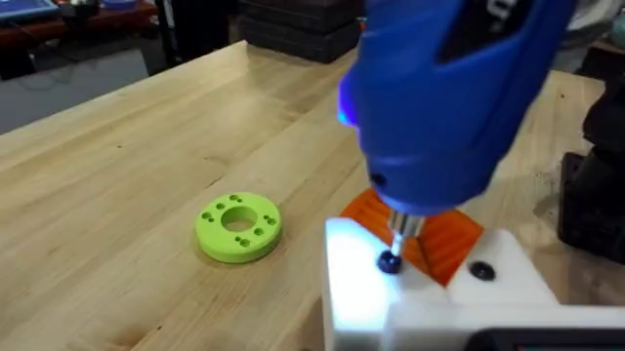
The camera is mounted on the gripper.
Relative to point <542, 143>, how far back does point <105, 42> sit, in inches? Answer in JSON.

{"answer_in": 33.7}

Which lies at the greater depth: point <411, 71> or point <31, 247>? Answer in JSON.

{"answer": "point <31, 247>"}

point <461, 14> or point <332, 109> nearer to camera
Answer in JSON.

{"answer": "point <461, 14>"}

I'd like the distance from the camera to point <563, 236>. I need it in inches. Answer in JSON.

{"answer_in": 15.5}

